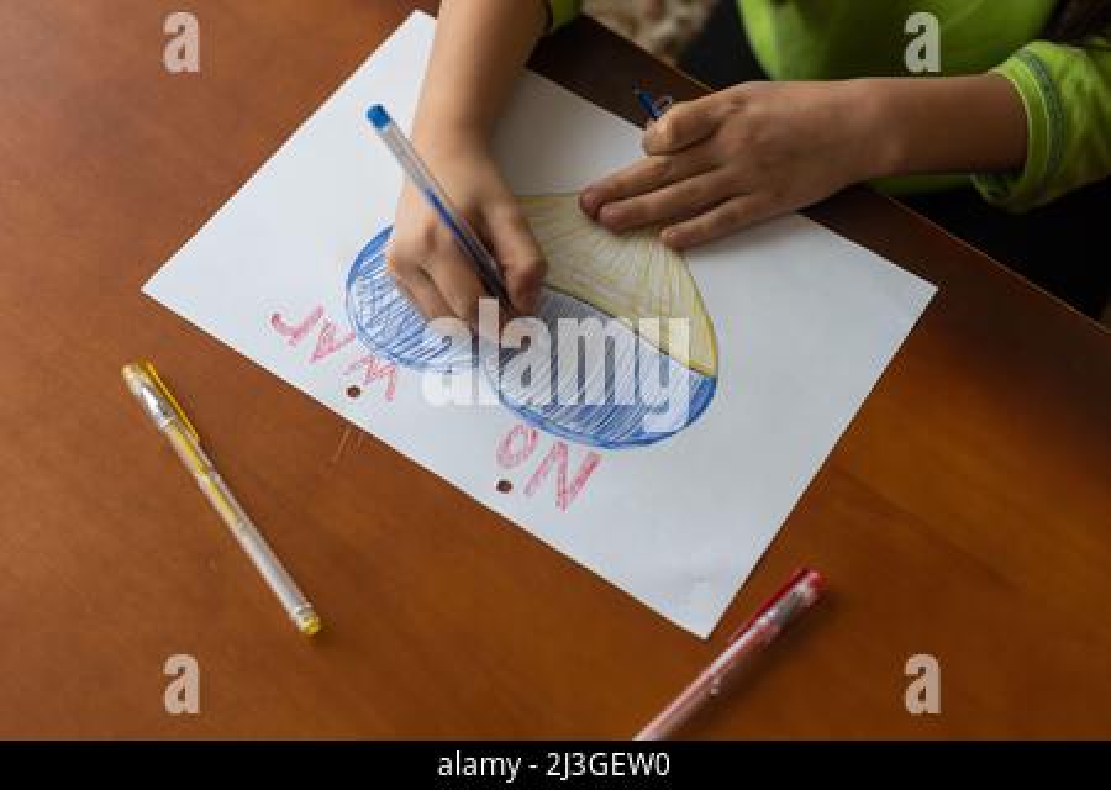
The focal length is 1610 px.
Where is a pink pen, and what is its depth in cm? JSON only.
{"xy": [739, 650], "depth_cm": 69.1}
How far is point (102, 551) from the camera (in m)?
0.70
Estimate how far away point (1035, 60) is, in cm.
82.2
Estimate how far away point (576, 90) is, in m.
0.81
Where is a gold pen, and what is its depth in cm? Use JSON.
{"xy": [218, 490], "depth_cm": 70.9}
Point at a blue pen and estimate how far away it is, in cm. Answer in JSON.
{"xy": [440, 201], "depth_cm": 72.9}
